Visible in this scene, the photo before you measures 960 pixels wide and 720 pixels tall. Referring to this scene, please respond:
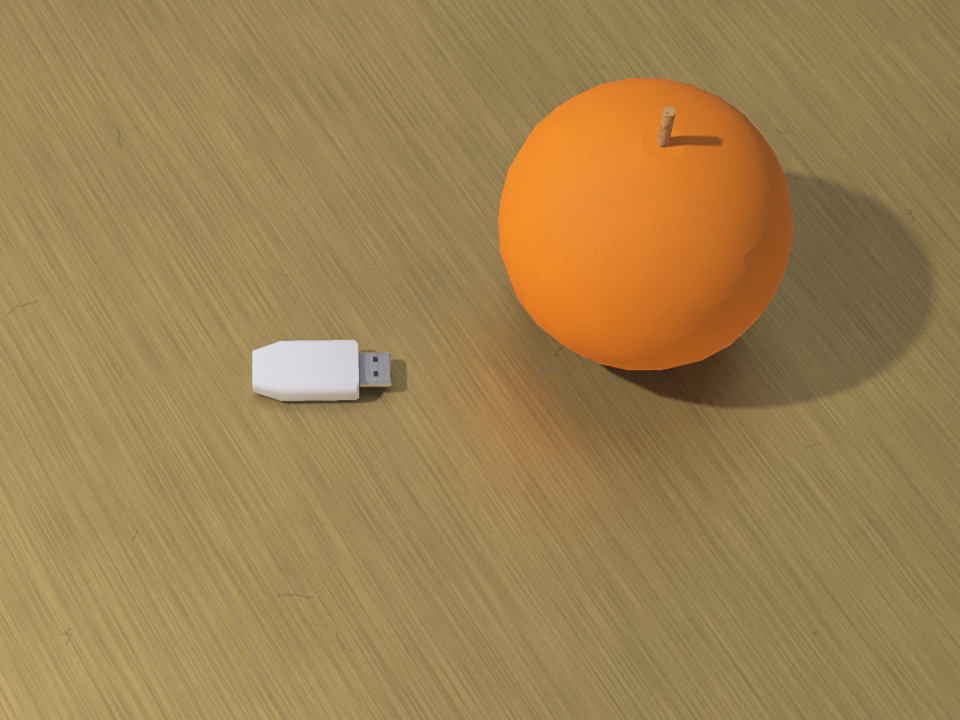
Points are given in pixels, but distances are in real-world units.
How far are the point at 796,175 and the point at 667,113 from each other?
0.286ft

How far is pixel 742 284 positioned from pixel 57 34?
182 mm

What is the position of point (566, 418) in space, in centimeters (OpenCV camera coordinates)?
(1.9, 1.3, 46.5)

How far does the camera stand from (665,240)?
16.84 inches

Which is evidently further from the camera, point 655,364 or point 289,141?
point 289,141

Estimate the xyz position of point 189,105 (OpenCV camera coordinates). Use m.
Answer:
(-0.068, -0.059, 0.503)

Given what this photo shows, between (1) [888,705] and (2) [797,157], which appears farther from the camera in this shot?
(2) [797,157]

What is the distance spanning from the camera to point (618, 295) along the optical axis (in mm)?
432

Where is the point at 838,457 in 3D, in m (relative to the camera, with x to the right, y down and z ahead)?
(0.077, 0.021, 0.464)

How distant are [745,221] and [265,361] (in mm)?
107

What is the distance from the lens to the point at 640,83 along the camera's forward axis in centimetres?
44.8

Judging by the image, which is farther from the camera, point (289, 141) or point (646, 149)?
point (289, 141)

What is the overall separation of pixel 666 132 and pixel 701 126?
12mm

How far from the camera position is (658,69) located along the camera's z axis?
517 millimetres

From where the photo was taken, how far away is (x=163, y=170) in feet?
1.618

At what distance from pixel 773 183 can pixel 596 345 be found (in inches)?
1.94

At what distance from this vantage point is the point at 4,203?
0.486m

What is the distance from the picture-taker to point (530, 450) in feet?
1.510

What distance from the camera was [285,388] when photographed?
1.503 ft

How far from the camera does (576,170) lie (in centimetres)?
43.4
